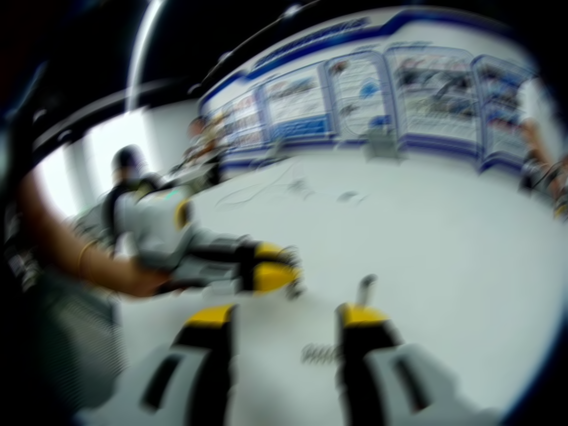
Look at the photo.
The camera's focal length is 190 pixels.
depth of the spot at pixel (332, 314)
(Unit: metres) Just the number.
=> 0.19
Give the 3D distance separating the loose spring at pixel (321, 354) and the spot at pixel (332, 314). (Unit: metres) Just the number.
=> 0.05
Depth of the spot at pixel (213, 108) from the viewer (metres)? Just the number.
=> 3.59
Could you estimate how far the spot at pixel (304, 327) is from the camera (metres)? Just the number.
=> 0.18
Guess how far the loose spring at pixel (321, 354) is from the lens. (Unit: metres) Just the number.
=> 0.14
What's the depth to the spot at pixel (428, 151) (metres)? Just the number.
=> 1.46
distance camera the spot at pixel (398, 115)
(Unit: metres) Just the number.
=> 1.51
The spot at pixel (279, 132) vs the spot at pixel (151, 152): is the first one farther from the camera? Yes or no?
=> no
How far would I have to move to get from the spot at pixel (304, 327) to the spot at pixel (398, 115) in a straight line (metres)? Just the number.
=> 2.15
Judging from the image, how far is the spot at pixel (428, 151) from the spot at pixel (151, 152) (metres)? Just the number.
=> 5.09
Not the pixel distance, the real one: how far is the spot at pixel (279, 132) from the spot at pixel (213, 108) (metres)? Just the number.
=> 2.19
